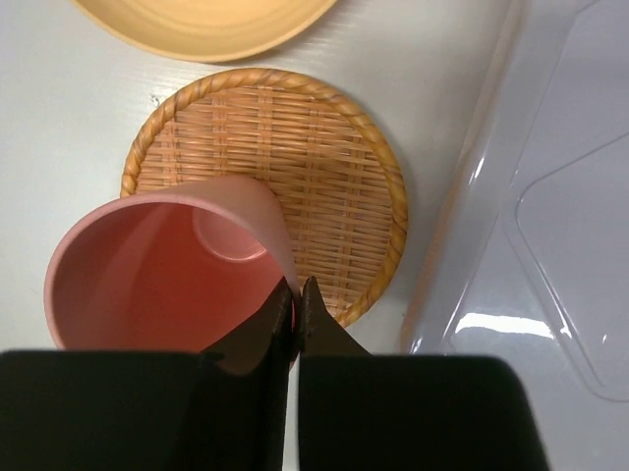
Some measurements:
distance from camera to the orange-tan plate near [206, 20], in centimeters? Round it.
Approximately 22 cm
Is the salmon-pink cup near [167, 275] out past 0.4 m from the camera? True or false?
False
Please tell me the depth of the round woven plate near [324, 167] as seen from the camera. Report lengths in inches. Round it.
Approximately 9 in
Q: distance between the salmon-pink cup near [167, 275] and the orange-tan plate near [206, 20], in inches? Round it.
Approximately 6 in
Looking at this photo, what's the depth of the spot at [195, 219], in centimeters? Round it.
Approximately 23 cm
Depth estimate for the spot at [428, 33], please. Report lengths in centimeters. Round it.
Approximately 22 cm
